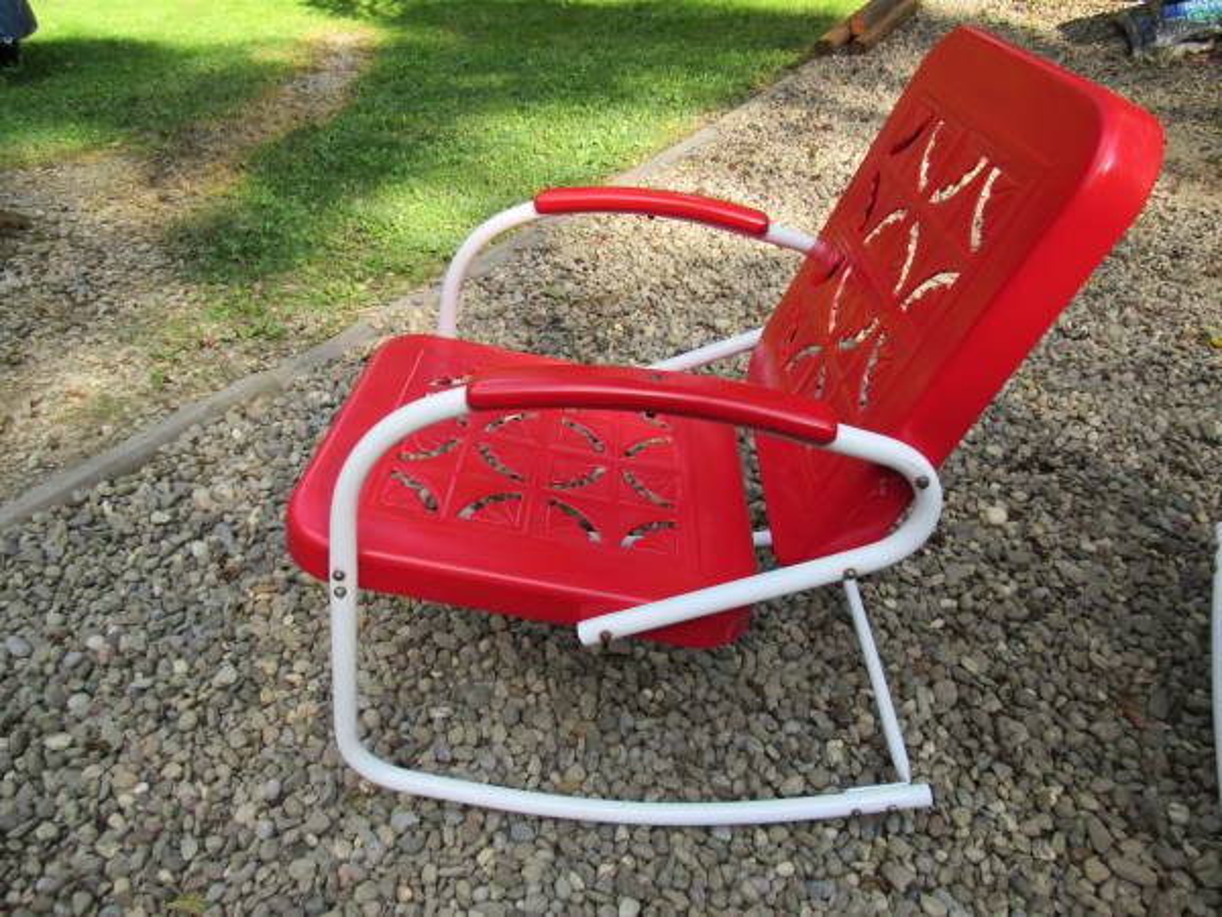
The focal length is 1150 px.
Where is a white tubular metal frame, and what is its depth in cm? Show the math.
Location: (634, 626)
Endpoints: (335, 632), (872, 651)
Size in the image = √((872 − 335)² + (651 − 632)²) = 537 px
Real size ≈ 53.3 cm
Depth = focal length × real size ÷ size in the image = 1150 × 53.3 ÷ 537 = 114.1 cm
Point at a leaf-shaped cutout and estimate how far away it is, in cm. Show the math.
Location: (982, 208)
Endpoints: (972, 249), (994, 166)
Size in the image = √((994 − 972)² + (249 − 166)²) = 86 px
Real size ≈ 7.9 cm
Depth = focal length × real size ÷ size in the image = 1150 × 7.9 ÷ 86 = 105.6 cm
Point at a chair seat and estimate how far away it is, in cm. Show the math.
Location: (532, 500)
Endpoints: (312, 463), (748, 541)
Size in the image = √((748 − 312)² + (541 − 463)²) = 443 px
Real size ≈ 48.4 cm
Depth = focal length × real size ÷ size in the image = 1150 × 48.4 ÷ 443 = 125.6 cm
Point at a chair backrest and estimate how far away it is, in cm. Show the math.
Location: (946, 270)
Endpoints: (774, 547), (1072, 74)
Size in the image = √((1072 − 774)² + (547 − 74)²) = 559 px
Real size ≈ 52.5 cm
Depth = focal length × real size ÷ size in the image = 1150 × 52.5 ÷ 559 = 108.0 cm
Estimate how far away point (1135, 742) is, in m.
1.448
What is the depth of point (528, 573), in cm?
116.0
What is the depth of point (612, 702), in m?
1.477
